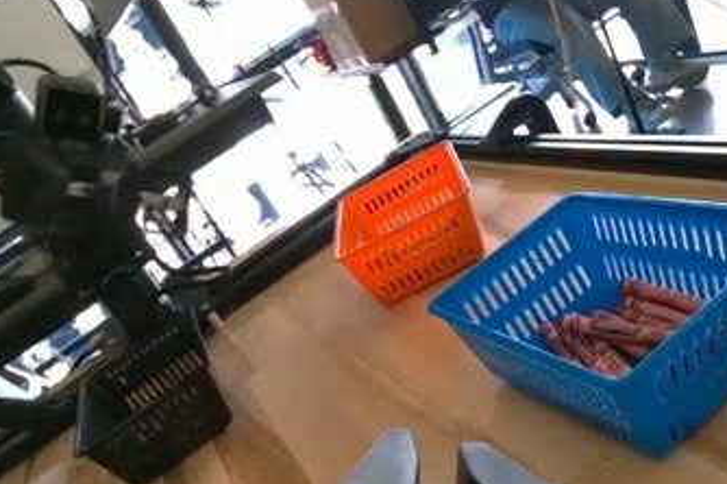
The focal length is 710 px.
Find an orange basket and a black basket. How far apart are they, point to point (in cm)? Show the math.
Orange basket: pixel (408, 238), depth ≈ 51.7 cm
Black basket: pixel (151, 408), depth ≈ 49.0 cm
Gap across the image ≈ 21.6 cm
Depth gap = 51.7 - 49.0 = 2.7 cm
Straight-line distance = √(gap across the image² + depth gap²) = √(21.6² + 2.7²) = 21.8 cm
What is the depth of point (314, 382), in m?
0.52
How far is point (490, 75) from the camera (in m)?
3.32
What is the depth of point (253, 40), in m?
3.27
